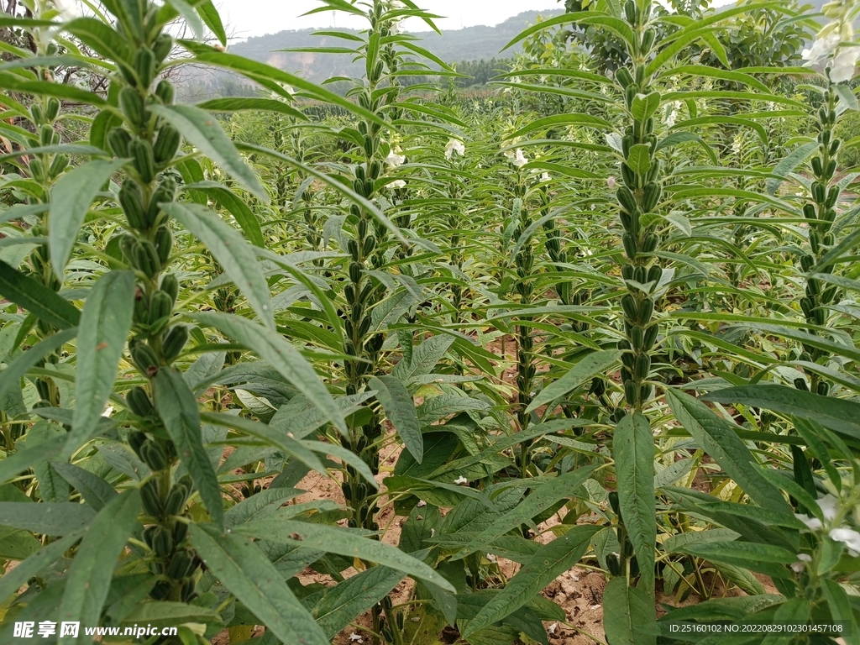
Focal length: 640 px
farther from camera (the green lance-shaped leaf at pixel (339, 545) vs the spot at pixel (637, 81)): the spot at pixel (637, 81)
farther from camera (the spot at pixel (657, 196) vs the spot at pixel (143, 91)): the spot at pixel (657, 196)
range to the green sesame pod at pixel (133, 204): 14.1 inches
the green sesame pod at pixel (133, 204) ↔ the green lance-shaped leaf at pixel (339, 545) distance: 8.9 inches
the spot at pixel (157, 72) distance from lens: 13.9 inches
